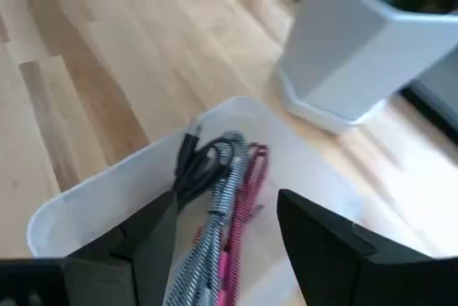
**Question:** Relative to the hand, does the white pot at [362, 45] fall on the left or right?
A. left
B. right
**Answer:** B

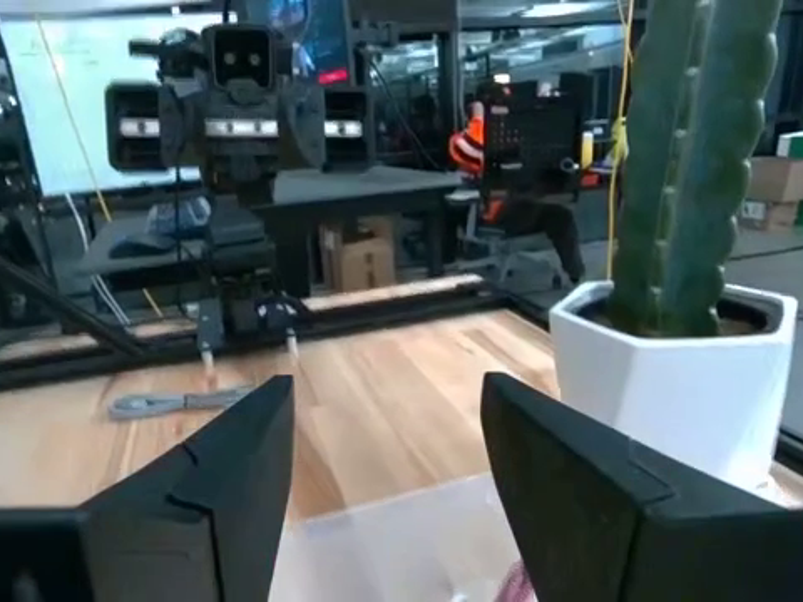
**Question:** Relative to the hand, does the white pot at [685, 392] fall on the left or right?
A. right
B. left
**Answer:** A

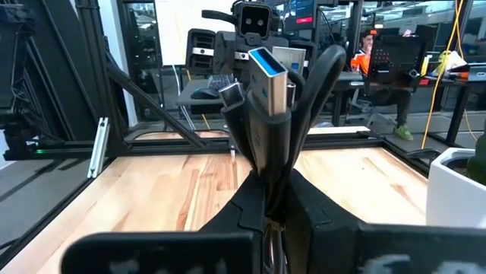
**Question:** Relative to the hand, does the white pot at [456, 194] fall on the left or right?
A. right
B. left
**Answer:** A

